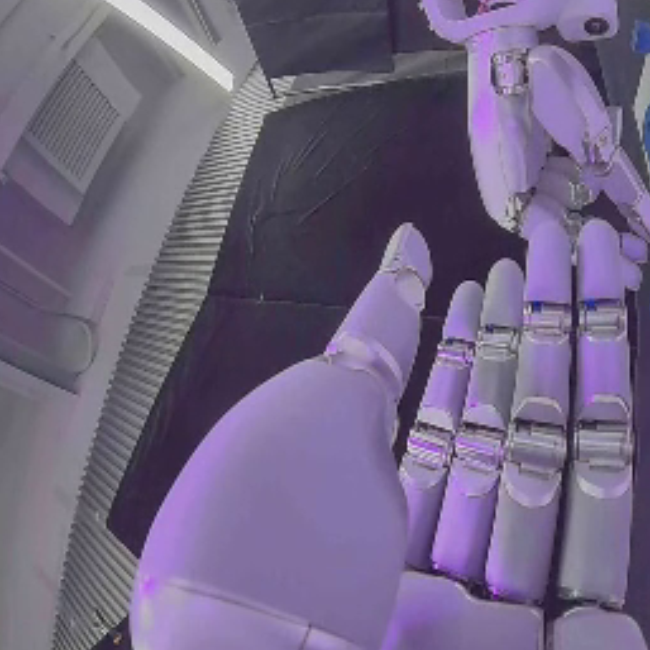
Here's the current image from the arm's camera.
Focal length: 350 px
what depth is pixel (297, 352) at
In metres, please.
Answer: Somewhere near 0.903 m.
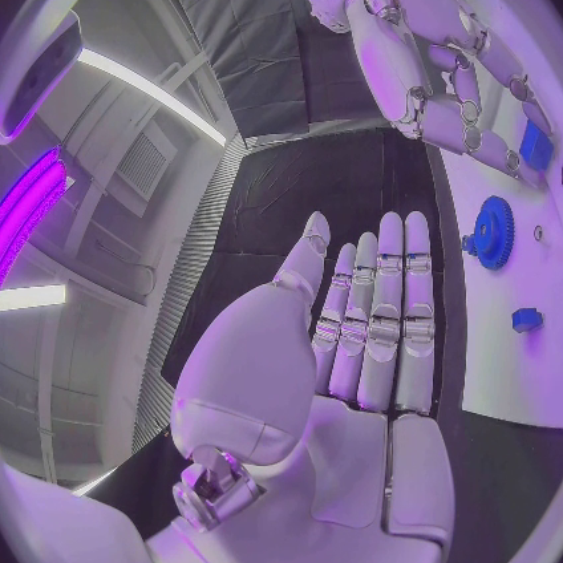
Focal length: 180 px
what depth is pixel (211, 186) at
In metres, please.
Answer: Somewhere near 1.504 m.
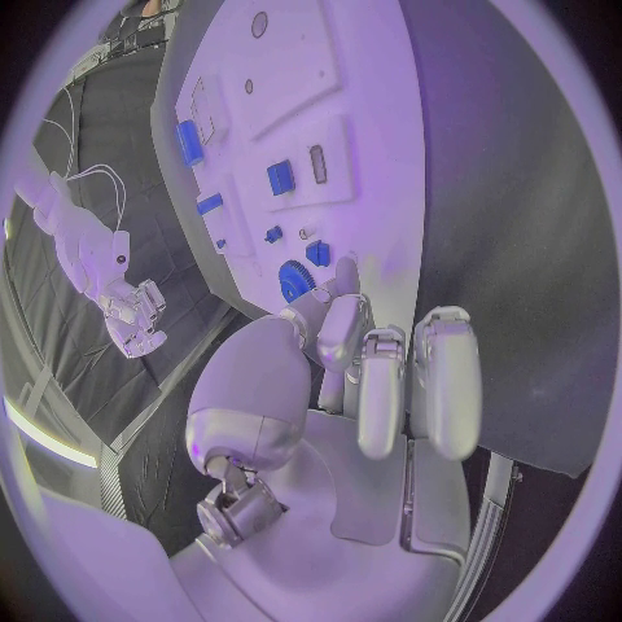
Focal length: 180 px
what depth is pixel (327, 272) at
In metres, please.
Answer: Somewhere near 0.190 m.
